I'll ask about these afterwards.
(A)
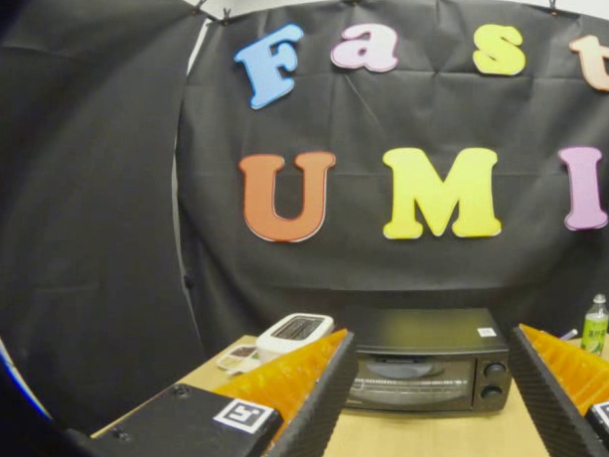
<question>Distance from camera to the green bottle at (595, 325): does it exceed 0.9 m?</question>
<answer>No.</answer>
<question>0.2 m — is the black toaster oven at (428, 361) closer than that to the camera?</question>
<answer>No.</answer>
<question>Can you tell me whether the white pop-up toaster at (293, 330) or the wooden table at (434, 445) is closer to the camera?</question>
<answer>The wooden table is nearer the lens.</answer>
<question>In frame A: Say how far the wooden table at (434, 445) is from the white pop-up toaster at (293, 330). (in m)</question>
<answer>Estimated: 0.402 m.</answer>
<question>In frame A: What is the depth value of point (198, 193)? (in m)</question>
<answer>Its depth is about 1.120 m.</answer>
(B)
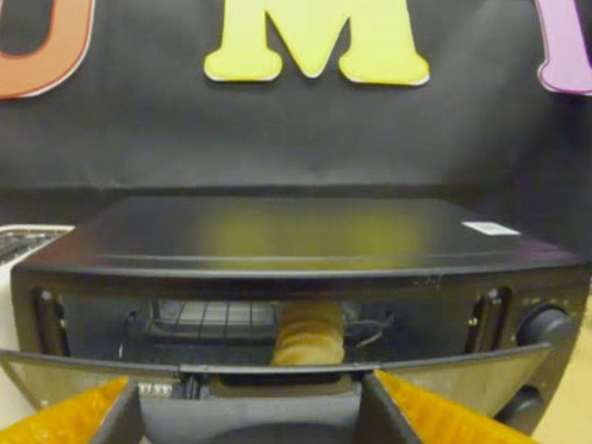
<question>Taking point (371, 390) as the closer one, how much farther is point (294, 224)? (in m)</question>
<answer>The gap is 0.185 m.</answer>
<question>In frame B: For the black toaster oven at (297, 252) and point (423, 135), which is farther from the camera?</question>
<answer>Point (423, 135) is more distant.</answer>
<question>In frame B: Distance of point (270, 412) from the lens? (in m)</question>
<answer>It's 0.139 m away.</answer>
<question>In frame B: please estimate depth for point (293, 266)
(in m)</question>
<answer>Estimated at 0.221 m.</answer>
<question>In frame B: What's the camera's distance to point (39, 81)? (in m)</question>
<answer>Point (39, 81) sits about 0.588 m away.</answer>
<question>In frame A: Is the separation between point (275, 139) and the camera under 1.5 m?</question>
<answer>Yes.</answer>
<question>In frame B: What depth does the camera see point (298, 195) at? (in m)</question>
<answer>It's 0.646 m away.</answer>
